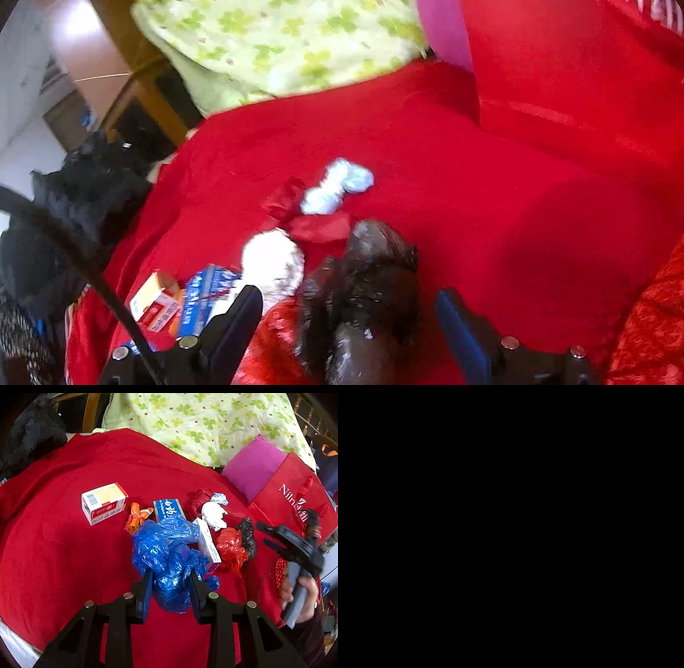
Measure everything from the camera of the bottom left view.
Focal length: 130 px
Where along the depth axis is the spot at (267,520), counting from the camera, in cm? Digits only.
39.2
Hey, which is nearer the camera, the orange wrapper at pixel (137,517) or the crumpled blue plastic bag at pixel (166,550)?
crumpled blue plastic bag
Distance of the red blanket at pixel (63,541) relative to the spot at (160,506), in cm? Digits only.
20.3
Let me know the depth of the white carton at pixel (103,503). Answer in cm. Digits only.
19.8
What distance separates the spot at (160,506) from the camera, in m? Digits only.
0.251
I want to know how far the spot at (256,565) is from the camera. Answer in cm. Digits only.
27.9
